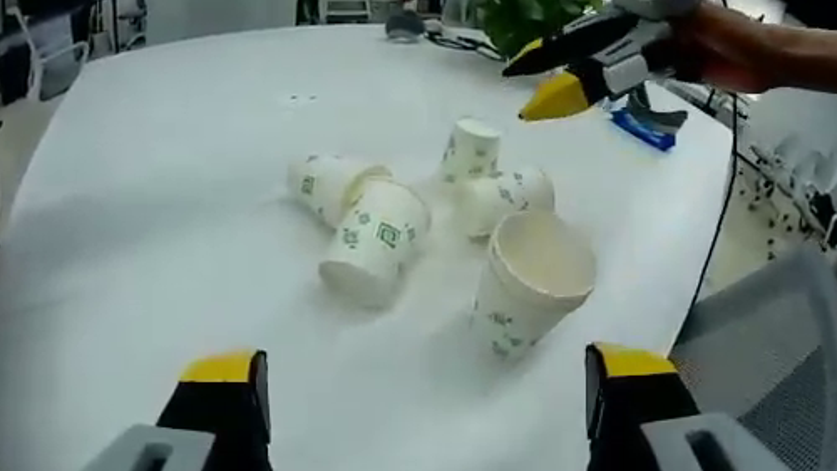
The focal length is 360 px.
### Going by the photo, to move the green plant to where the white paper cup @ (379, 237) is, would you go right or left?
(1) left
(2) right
1

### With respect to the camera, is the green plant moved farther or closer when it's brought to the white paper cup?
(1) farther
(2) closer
2

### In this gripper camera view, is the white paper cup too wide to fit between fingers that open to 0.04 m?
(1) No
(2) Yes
2

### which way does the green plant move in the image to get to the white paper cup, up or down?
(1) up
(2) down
2

